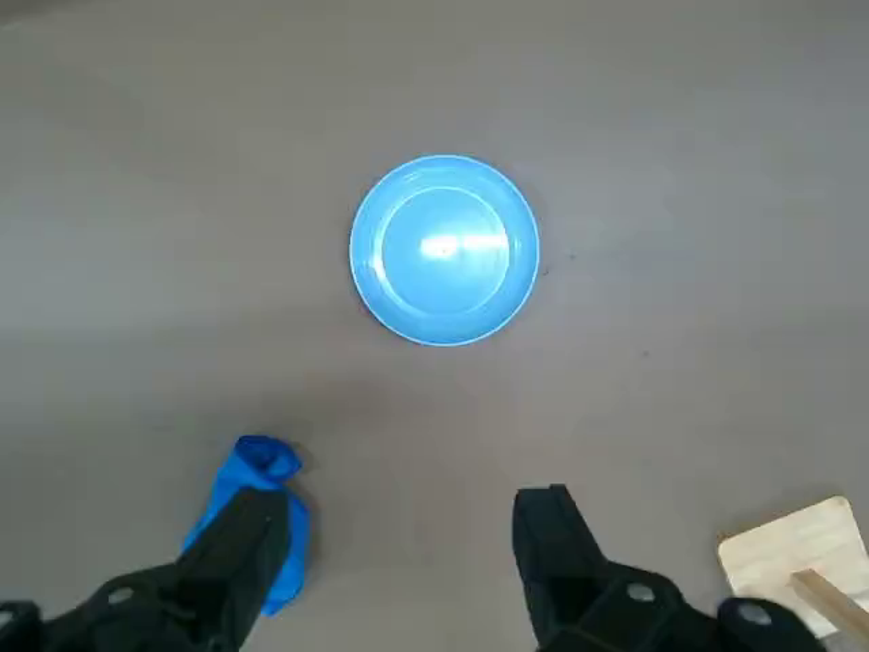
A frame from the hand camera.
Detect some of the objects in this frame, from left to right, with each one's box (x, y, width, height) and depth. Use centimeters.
blue plate: [349, 155, 190, 191]; 56.5 cm
wooden dustpan: [718, 496, 151, 153]; 61.4 cm

